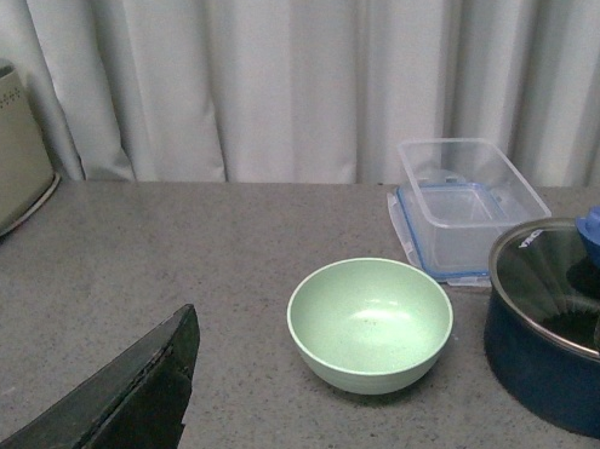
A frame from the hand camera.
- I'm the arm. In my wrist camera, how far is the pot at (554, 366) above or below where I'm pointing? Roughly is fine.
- 20 centimetres down
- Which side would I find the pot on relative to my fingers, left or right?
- Right
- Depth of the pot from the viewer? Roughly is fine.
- 34 centimetres
